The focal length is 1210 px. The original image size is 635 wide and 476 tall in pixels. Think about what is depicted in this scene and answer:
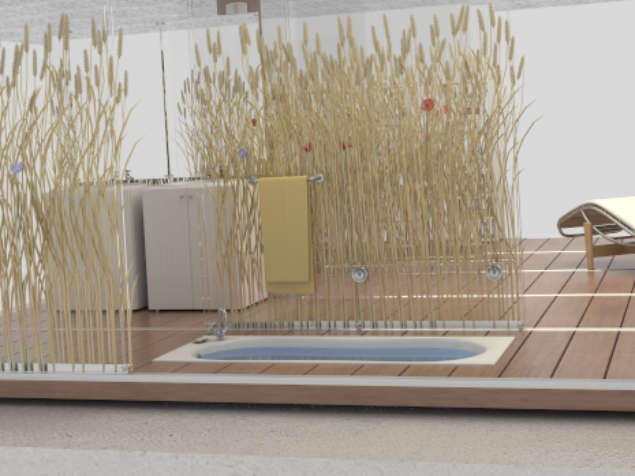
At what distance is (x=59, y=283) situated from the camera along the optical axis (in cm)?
579

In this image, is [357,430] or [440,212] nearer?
[357,430]

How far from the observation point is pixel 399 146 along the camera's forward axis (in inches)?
257

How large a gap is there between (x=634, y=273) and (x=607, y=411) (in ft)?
11.0

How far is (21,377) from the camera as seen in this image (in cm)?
592

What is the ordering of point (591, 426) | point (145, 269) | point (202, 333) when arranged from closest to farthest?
point (591, 426) < point (202, 333) < point (145, 269)

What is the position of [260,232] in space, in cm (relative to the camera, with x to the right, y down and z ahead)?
(-32, -3, 680)

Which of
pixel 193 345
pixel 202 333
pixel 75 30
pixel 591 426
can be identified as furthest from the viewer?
pixel 202 333

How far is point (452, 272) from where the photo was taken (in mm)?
6501

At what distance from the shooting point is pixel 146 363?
603 cm

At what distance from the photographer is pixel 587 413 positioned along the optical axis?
5.27 m

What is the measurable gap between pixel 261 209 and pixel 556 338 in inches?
67.9

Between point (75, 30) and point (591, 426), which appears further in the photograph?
point (75, 30)

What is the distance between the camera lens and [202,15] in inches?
266

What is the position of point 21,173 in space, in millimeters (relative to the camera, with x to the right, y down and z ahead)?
(-1432, -309, 5791)

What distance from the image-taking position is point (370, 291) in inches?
262

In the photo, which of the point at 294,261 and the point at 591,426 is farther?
the point at 294,261

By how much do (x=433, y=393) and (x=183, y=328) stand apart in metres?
2.18

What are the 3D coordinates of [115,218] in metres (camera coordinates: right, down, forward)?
(-0.95, -0.09, 5.67)

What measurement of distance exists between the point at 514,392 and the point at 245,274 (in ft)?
6.86

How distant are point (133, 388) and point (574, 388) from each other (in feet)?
6.66

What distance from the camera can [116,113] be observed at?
569cm

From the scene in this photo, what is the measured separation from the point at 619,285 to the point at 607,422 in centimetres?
294
